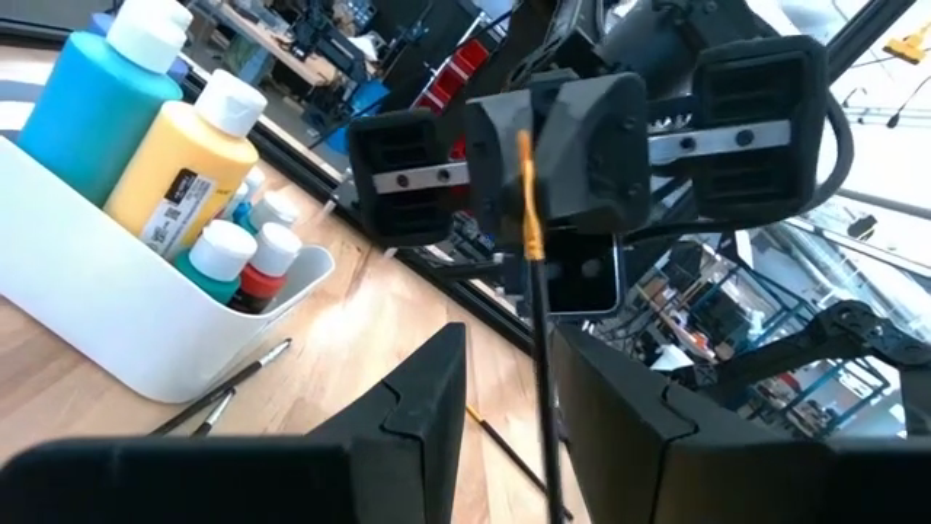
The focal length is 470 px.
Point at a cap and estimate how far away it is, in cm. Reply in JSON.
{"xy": [230, 104], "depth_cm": 22.9}
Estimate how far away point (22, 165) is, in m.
0.223
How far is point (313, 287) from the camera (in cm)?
31.5
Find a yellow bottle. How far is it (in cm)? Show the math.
Pixel: (195, 157)
Opposite edges: (137, 236), (245, 84)
Apparent size = √((245 - 137)² + (236 - 84)²) = 186 px
Actual size ≈ 9.4 cm
Distance = focal length · actual size / apparent size = 470 · 9.4 / 186 = 23.8 cm
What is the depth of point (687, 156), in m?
0.187
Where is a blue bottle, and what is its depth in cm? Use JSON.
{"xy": [111, 86], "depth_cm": 22.0}
